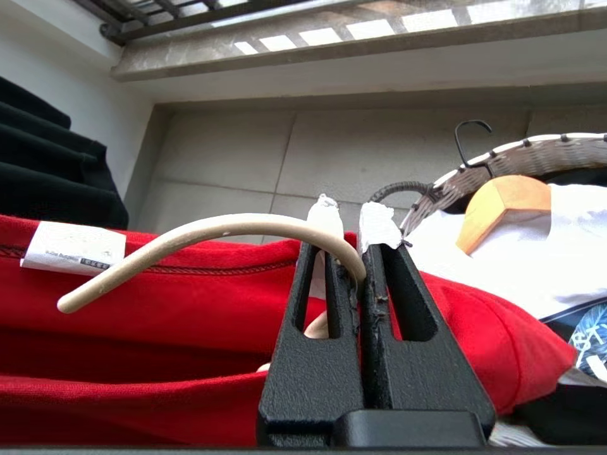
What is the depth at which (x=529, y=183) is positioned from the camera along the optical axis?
1.600ft

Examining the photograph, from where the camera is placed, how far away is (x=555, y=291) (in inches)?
16.73

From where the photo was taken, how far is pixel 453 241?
54.2 cm

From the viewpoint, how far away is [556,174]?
0.518 metres

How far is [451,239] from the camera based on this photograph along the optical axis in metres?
0.543

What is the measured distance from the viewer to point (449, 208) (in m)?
0.582

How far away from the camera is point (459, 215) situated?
56.2 centimetres
